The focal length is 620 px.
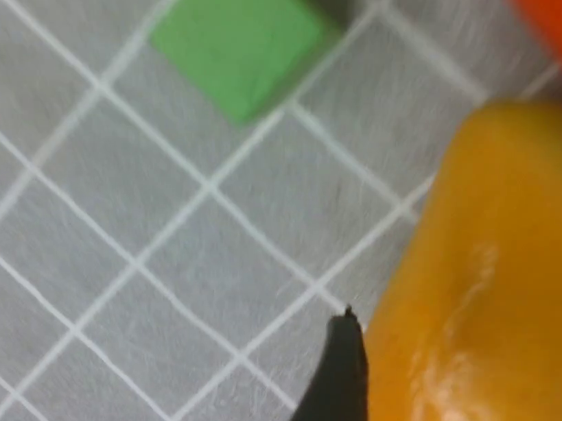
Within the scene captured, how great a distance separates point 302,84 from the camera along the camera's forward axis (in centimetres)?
19.0

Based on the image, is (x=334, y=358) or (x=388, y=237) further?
(x=388, y=237)

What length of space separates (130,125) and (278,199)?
0.06 meters

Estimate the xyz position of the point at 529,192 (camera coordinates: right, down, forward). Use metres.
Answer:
(0.056, -0.004, 0.140)

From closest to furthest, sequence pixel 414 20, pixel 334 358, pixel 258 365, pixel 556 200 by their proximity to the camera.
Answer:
pixel 334 358, pixel 556 200, pixel 414 20, pixel 258 365

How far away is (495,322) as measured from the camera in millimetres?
142

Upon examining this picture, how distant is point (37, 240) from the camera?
0.23 metres

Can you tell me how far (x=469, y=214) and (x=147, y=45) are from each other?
0.11m

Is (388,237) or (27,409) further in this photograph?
(27,409)

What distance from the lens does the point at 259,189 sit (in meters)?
0.20

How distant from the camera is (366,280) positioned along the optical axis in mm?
197

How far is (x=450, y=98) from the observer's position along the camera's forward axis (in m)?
0.18

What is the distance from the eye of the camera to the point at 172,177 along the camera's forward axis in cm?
20.8

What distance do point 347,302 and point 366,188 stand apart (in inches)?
1.50

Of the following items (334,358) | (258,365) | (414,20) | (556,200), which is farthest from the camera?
(258,365)

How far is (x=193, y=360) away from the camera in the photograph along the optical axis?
0.22m

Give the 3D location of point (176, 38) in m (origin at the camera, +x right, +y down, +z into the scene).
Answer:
(-0.027, -0.045, 0.163)

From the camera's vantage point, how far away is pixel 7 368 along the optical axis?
0.799 ft

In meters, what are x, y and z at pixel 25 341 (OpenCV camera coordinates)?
(-0.096, 0.050, 0.237)

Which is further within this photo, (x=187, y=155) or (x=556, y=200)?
(x=187, y=155)

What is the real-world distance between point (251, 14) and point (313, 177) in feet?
0.19

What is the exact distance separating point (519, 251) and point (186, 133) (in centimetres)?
11.1

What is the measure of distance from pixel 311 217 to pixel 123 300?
7.6 cm
